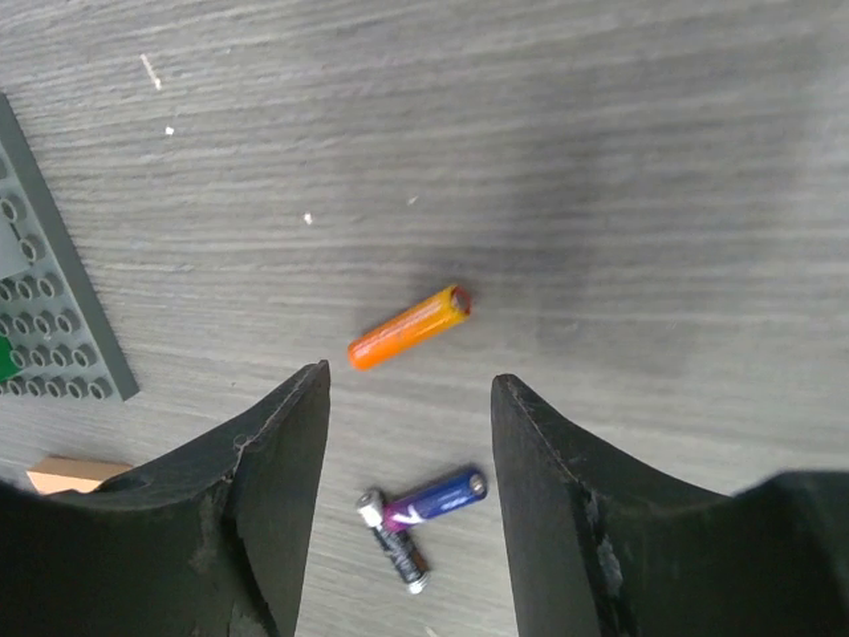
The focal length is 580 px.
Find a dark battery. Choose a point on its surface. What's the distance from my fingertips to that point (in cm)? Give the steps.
Where the fingertips would meet: at (407, 385), depth: about 14.9 cm
Dark battery: at (394, 540), depth: about 21.4 cm
Forward = object depth - fingertip depth = 21.4 - 14.9 = 6.5 cm
Right of the fingertips: about -0.6 cm
Down from the fingertips: about 6.5 cm
Straight-line distance = sqrt(forward^2 + right^2 + down^2) = sqrt(6.5^2 + (-0.6)^2 + 6.5^2) = 9.2 cm
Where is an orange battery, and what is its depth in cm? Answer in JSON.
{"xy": [442, 312], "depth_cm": 16.0}
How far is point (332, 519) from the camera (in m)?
0.236
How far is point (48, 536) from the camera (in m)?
0.042
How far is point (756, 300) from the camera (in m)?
0.134
